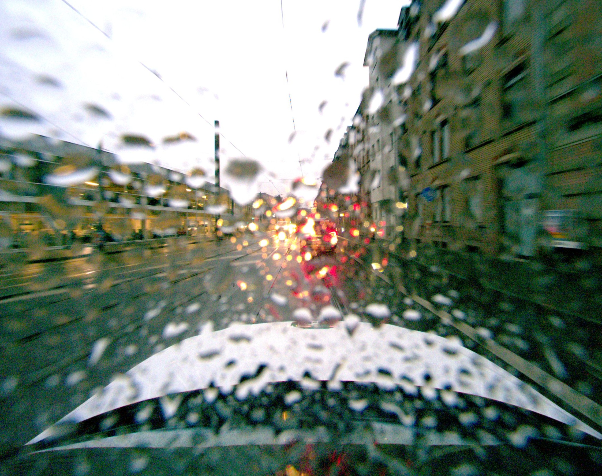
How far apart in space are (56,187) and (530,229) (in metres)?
25.7

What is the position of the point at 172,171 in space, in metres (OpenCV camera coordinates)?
(-13.35, -6.86, 27.09)

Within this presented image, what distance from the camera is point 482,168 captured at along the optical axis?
33.7 feet

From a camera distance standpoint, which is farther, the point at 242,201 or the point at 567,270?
the point at 242,201

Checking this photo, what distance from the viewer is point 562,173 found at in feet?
23.2

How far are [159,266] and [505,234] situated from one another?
515 inches

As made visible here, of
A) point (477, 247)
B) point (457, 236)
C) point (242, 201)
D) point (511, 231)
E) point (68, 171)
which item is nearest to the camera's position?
point (511, 231)

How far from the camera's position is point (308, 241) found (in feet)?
39.4

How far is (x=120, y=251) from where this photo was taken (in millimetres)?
16985

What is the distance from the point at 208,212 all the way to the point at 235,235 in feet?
20.3

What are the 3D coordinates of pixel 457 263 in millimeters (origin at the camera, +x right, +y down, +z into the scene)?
(5446, 868, 8988)

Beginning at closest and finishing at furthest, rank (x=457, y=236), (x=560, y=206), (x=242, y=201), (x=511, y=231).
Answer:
(x=560, y=206) < (x=511, y=231) < (x=457, y=236) < (x=242, y=201)

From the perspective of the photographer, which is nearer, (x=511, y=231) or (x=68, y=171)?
(x=511, y=231)

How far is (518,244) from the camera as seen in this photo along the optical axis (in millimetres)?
9082

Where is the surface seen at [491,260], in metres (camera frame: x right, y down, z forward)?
(6.63, 0.78, 8.91)

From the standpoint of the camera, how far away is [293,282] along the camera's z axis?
1172 centimetres

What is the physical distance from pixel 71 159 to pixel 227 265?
54.5ft

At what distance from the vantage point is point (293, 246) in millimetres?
12060

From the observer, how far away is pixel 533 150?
7863mm

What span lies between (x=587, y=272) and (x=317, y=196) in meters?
47.6

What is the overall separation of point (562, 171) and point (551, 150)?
30.2 inches

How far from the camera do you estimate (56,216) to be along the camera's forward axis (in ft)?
59.7
